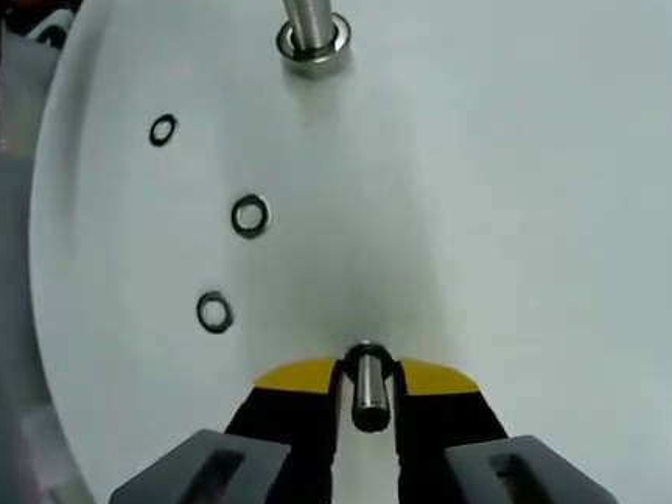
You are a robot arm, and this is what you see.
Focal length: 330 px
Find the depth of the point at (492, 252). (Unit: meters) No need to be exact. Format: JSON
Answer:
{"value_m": 0.13}
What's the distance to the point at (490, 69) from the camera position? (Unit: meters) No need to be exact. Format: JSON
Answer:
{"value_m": 0.14}
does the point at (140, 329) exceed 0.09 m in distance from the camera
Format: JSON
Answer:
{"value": true}
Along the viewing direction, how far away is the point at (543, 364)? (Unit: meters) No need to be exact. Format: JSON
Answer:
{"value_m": 0.12}
